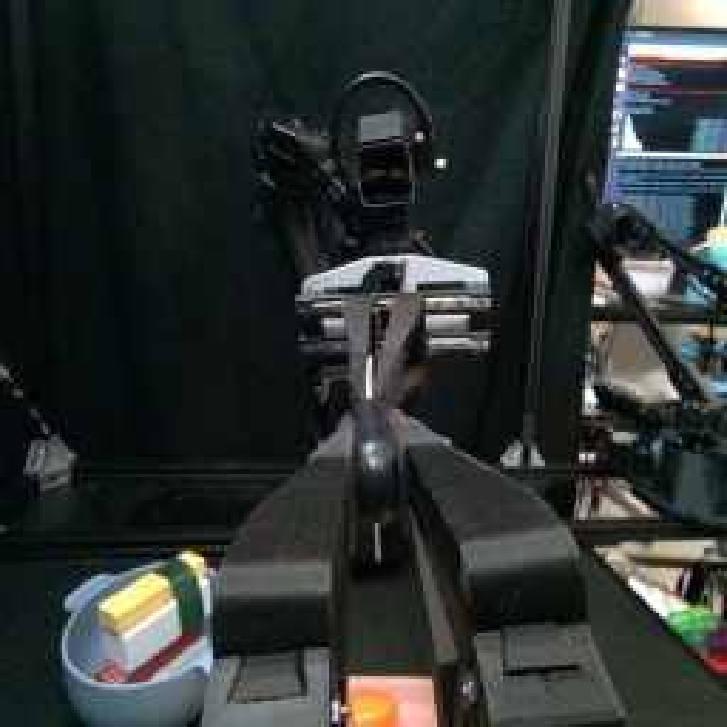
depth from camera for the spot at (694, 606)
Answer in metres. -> 0.696 m
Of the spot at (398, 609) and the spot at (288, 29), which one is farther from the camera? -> the spot at (288, 29)
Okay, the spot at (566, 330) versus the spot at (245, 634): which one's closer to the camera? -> the spot at (245, 634)
